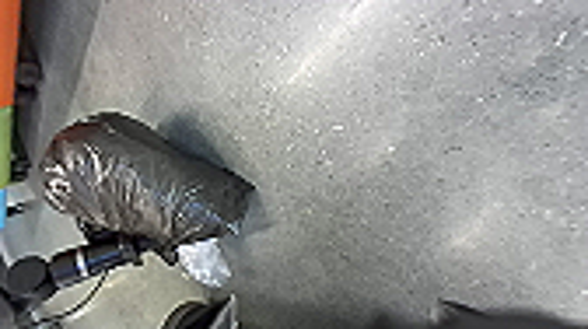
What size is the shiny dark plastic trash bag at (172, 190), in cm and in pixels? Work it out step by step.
True size ≈ 29.2 cm
Edges: (50, 150), (242, 214)
Apparent size = √((242 − 50)² + (214 − 150)²) = 202 px
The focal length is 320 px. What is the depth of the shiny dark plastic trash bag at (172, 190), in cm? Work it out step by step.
Distance = focal length × true size / apparent size = 320 × 29.2 / 202 = 46.3 cm
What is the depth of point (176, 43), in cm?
54.7
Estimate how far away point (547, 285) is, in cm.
31.0
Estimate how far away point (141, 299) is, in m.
1.027
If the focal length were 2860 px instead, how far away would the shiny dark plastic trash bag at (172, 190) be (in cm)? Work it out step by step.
Distance = focal length × true size / apparent size = 2860 × 29.2 / 202 = 413.4 cm
